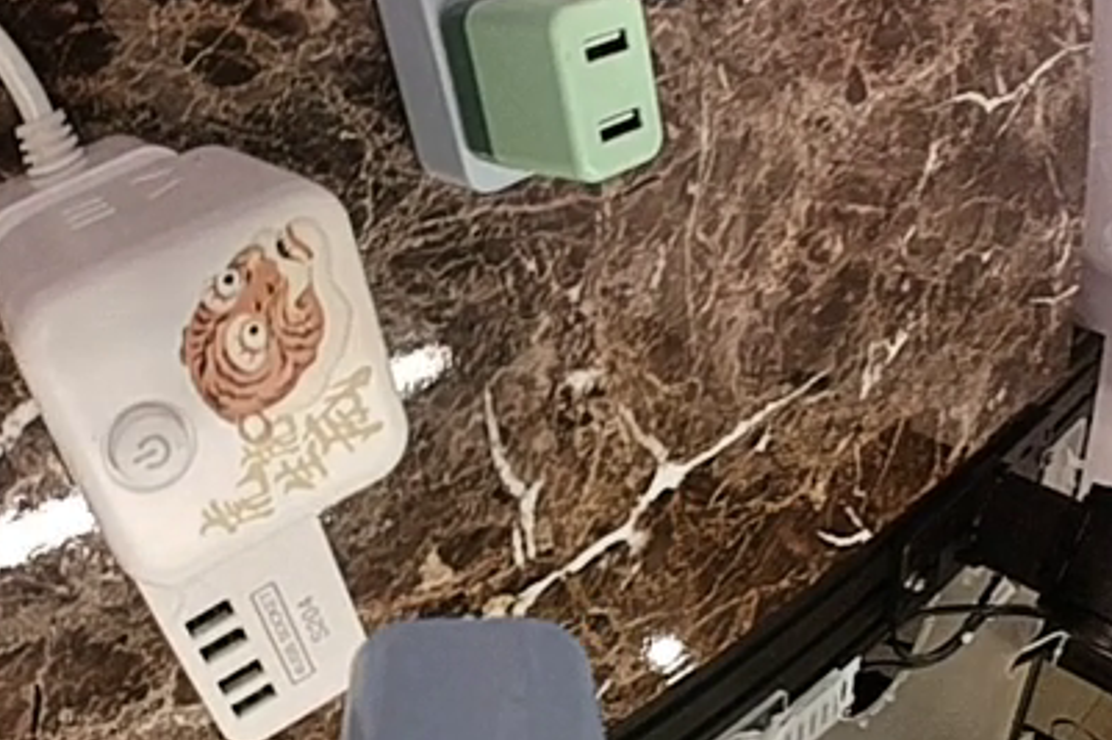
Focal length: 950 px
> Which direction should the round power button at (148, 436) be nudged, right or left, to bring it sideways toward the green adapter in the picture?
right
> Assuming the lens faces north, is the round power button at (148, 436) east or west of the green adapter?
west
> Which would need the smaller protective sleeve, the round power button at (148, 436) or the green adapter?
the round power button
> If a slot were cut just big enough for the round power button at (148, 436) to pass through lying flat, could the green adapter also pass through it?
no
